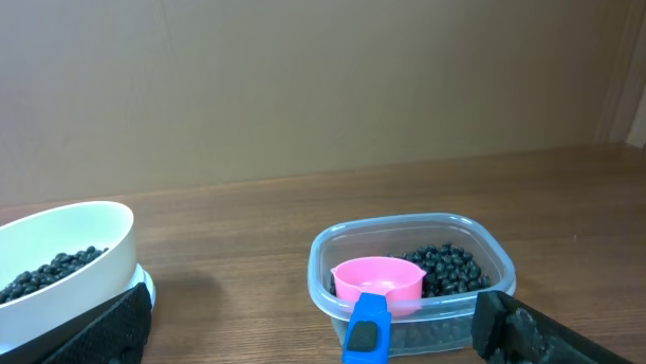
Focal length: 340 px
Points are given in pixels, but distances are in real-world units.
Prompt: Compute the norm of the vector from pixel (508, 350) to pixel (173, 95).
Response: Straight line: 60.1 centimeters.

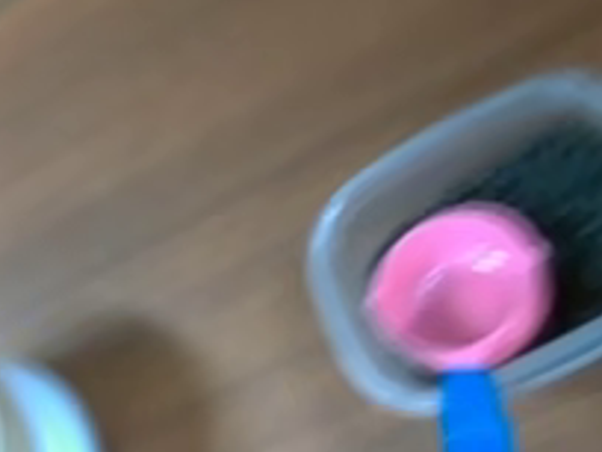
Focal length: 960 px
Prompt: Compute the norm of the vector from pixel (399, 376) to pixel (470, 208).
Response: Straight line: 8.7 centimeters.

